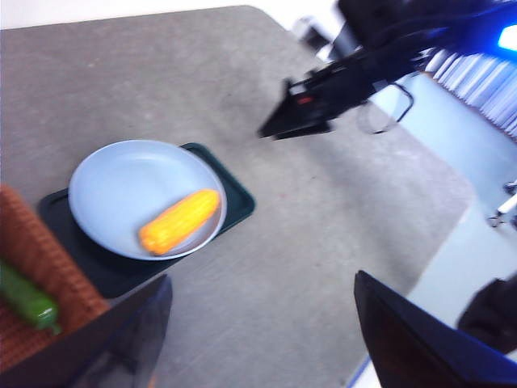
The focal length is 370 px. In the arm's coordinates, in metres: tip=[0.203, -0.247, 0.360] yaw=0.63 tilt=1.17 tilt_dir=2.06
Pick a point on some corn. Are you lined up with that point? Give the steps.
Corn: pixel (179, 221)
Going straight down, the gripper lands: below the picture
Error right in the picture ≈ -0.026 m
Error up in the picture ≈ 0.264 m
Picture right, in the arm's axes = (cos(yaw), sin(yaw)) = (cos(0.63), sin(0.63)) = (0.808, 0.589)
Picture up, in the arm's axes = (-sin(yaw), cos(yaw)) = (-0.589, 0.808)
Move = error right × picture right + error up × picture up = -0.026 × (0.808, 0.589) + 0.264 × (-0.589, 0.808) = (-0.177, 0.198) m
New position = tip + move = (0.203, -0.247) + (-0.177, 0.198) = (0.026, -0.049) m
Distance to move = √((-0.177)² + 0.198²) = 0.266 m
Lined up (within 0.02 m)? 0.266 ≥ 0.02, so no
